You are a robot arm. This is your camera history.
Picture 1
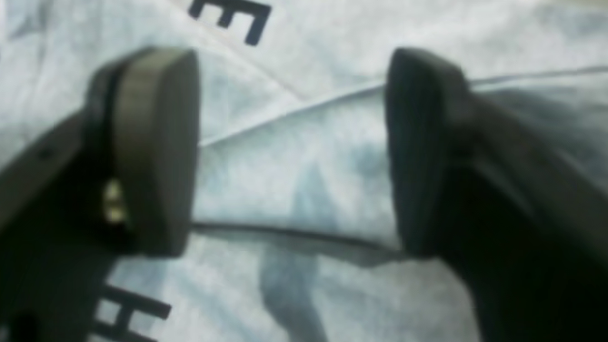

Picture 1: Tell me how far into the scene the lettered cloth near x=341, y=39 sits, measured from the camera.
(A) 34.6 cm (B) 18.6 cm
B
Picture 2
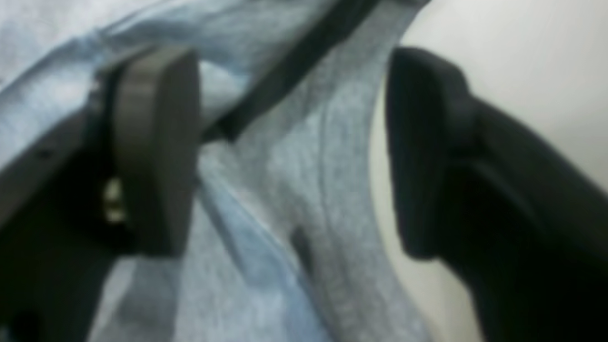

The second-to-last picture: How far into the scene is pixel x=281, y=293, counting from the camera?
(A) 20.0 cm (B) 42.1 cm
A
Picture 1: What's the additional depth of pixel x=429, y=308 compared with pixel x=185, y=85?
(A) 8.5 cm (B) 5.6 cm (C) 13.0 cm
A
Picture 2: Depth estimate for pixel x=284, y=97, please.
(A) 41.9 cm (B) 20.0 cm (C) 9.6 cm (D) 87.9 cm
B
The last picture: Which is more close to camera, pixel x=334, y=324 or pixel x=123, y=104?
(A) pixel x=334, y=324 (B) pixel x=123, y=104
B
